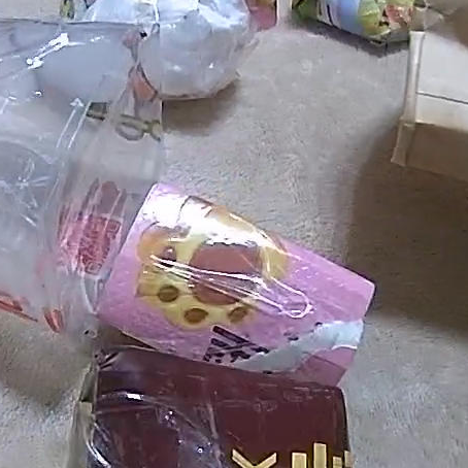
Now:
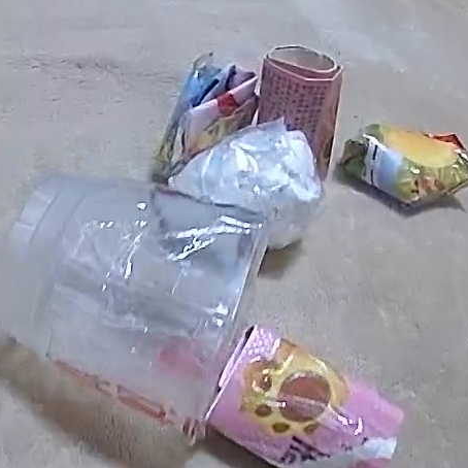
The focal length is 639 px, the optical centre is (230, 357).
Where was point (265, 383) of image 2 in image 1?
[168, 257]
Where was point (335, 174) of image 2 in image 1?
[288, 19]
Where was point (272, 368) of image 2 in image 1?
[177, 235]
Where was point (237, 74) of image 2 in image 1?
out of view
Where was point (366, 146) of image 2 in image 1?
out of view
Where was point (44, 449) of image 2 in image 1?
out of view
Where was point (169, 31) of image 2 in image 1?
out of view
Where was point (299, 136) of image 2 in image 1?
out of view
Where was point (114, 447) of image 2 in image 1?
out of view
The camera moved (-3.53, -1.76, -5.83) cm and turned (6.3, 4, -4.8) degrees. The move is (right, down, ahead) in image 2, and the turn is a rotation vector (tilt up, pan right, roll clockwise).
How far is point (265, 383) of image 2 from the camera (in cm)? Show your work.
In image 1: (168, 257)
Lens distortion: small
Corrected for the turn = (168, 257) rotated by (-6.3, -4, 4.8) degrees = (129, 321)
Shift in x = 129 - 265 = -136 px
Pixels from centre = 129 - 230 = -101 px
Depth = (focal length * move right - pixels from centre * move ahead) / shift = (639 * (-3.53) - (-101) * (-5.83)) / (-136) = (-2255.67 - 588.83) / (-136) = -2844.5 / (-136) = 20.9 cm
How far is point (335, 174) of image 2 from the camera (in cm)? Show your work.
In image 1: (288, 19)
Lens distortion: too large to triangulate
Depth by eye ≈ 30.1 cm
